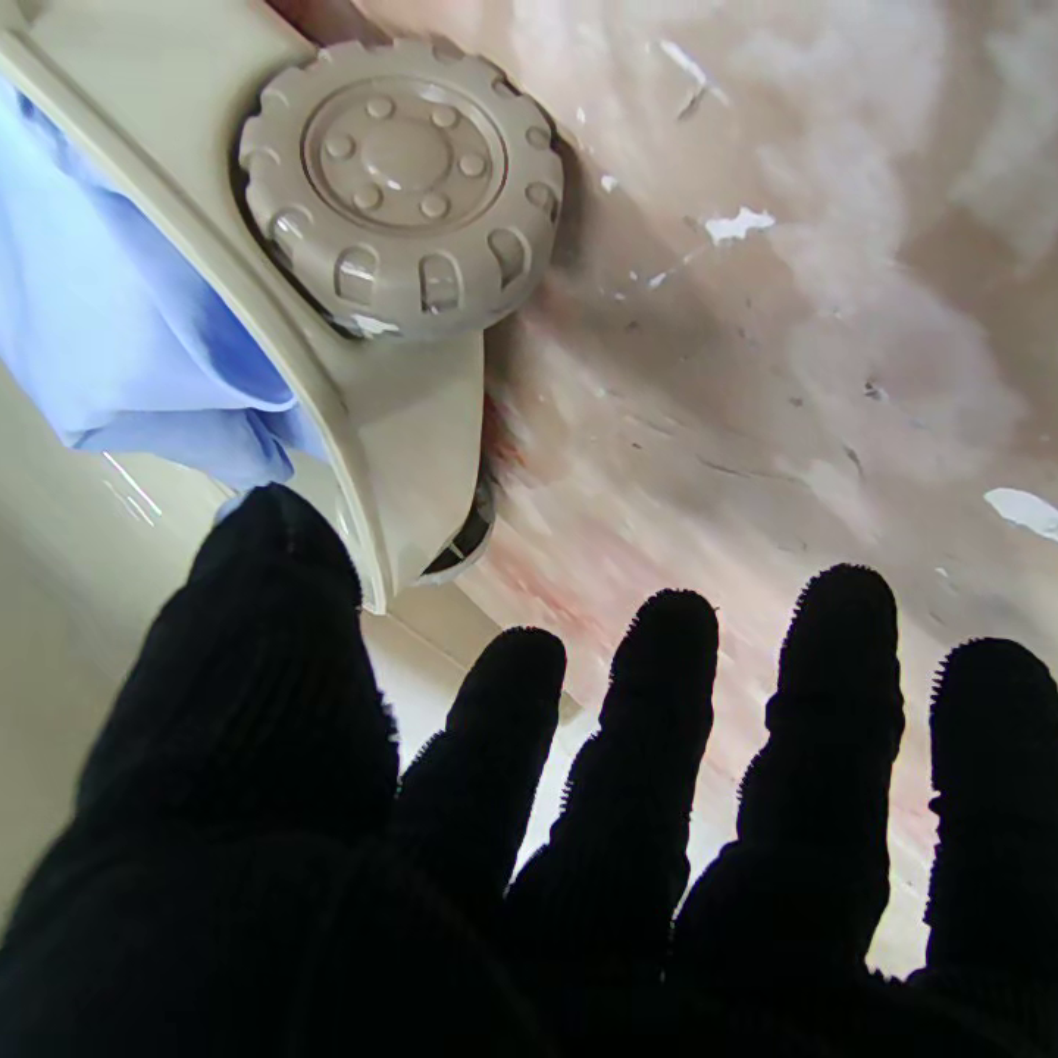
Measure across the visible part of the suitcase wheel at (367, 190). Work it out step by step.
Real size ≈ 5.7 cm
Opposite edges: (243, 200), (566, 176)
Apparent size = sqrt((566 - 243)^2 + (200 - 176)^2) = 324 px
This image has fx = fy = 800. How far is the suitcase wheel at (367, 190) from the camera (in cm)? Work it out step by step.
Distance from the camera = focal length * real size / apparent size = 800 * 5.7 / 324 = 14.1 cm
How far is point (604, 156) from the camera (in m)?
0.15
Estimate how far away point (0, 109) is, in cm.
14.5
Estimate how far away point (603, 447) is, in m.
0.22
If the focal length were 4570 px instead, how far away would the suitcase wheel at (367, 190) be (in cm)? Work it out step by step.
Distance from the camera = focal length * real size / apparent size = 4570 * 5.7 / 324 = 80.4 cm
